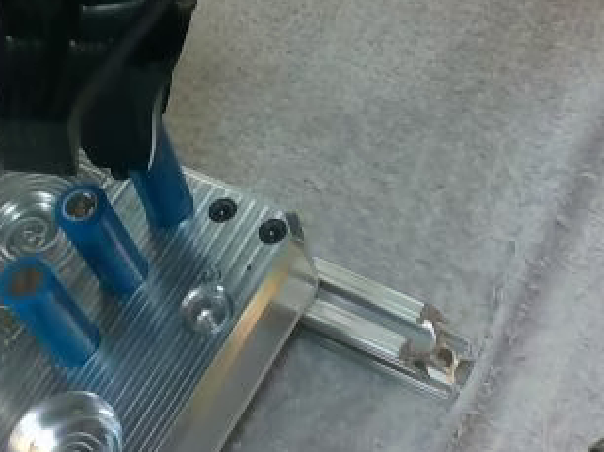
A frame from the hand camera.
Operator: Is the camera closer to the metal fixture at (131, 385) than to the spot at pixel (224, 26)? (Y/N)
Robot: Y
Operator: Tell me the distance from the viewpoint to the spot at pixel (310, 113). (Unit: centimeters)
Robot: 52.5
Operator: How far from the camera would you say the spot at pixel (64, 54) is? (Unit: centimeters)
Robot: 31.9
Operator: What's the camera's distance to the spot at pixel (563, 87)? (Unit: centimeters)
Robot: 50.6
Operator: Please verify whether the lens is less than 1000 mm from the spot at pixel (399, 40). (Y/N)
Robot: Y
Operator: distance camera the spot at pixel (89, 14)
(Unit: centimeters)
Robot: 32.3
